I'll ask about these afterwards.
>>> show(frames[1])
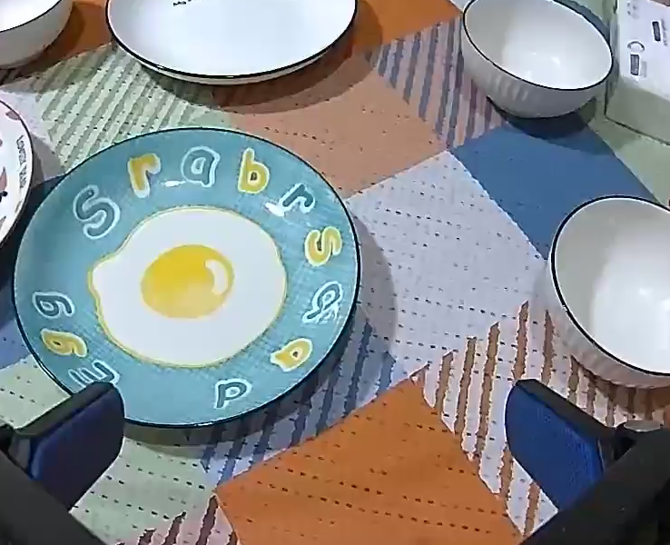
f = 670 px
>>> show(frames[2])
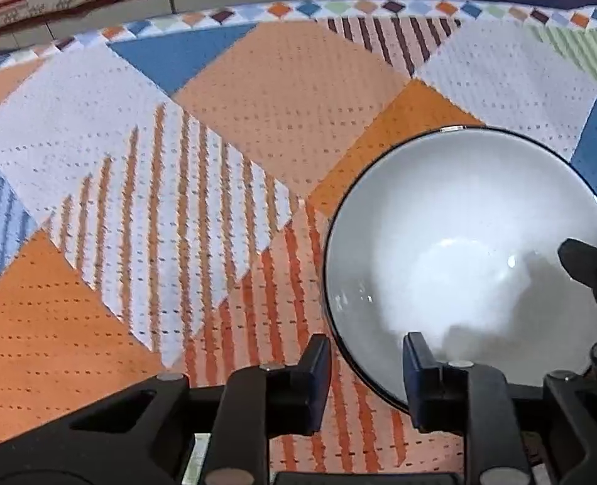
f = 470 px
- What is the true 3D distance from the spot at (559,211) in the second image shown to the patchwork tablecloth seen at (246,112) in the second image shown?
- 20.0cm
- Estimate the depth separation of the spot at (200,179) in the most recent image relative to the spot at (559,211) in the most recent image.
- 11.2cm
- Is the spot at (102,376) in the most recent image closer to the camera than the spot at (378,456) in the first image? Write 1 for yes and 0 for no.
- 1
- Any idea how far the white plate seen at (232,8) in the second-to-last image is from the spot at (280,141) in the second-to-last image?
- 15.4cm
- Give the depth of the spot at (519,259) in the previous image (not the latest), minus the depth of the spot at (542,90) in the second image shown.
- 12.8cm
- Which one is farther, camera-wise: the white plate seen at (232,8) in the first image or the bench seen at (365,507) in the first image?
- The white plate
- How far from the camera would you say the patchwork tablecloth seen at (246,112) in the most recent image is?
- 29.0cm
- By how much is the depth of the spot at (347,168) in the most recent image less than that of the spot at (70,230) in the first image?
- 11.7cm
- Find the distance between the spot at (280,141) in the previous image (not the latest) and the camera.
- 46.3cm
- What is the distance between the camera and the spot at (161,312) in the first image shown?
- 37.5cm
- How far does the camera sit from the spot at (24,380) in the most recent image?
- 22.4cm
